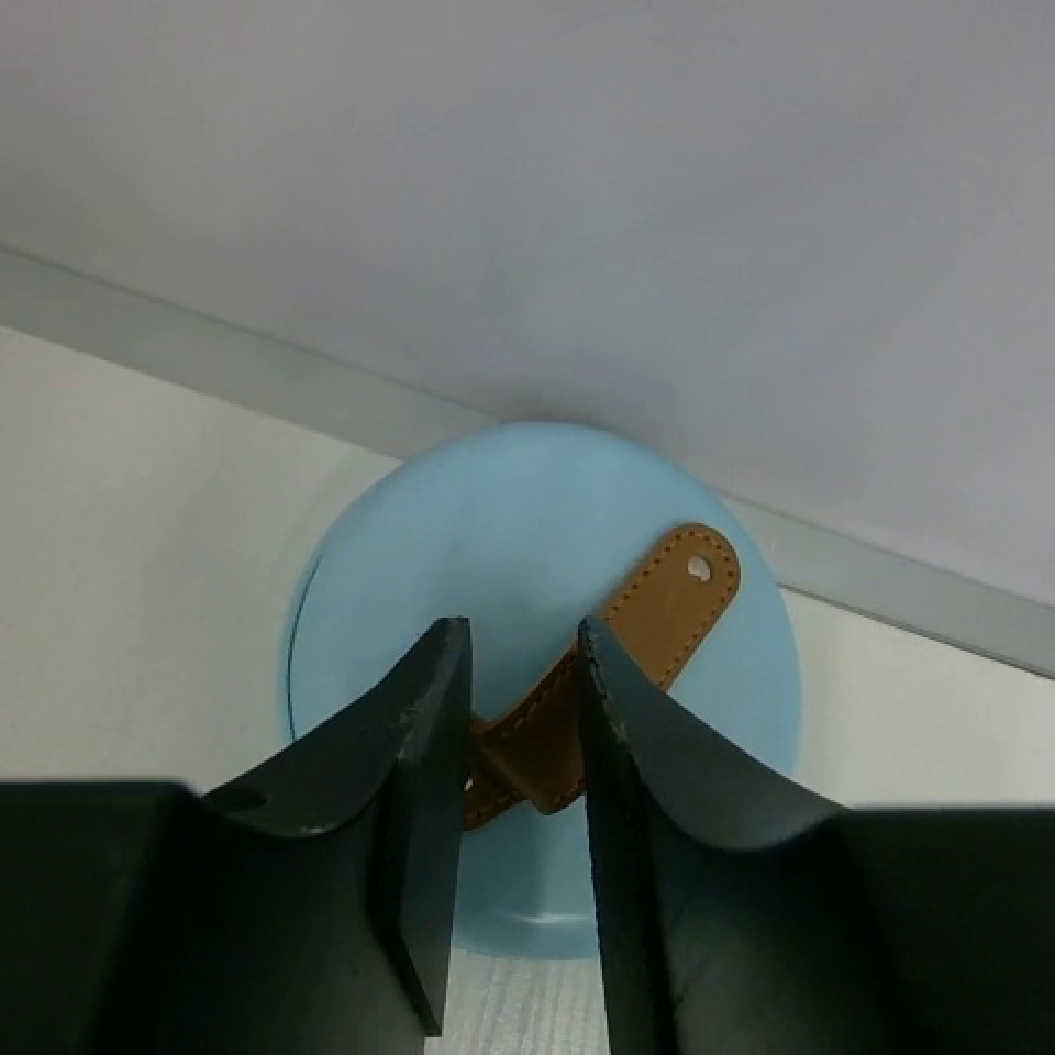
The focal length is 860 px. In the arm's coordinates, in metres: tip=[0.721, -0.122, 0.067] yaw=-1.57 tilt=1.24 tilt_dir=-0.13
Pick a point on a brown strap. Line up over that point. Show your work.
Brown strap: pixel (528, 757)
Spot straight below the gripper: (506, 647)
Offset right in the image ~ 0.002 m
Offset up in the image ~ -0.019 m
Image right, in the arm's axes = (cos(yaw), sin(yaw)) = (cos(-1.57), sin(-1.57)) = (0.001, -1.000)
Image up, in the arm's axes = (-sin(yaw), cos(yaw)) = (1.000, 0.001)
Move = offset right * image right + offset up * image up = 0.002 * (0.001, -1.000) + (-0.019) * (1.000, 0.001) = (-0.019, -0.002) m
New position = tip + move = (0.721, -0.122) + (-0.019, -0.002) = (0.702, -0.124) m
Distance to move = sqrt((-0.019)**2 + (-0.002)**2) = 0.019 m
Already lined up (within 0.02 m)? 0.019 < 0.02, so yes
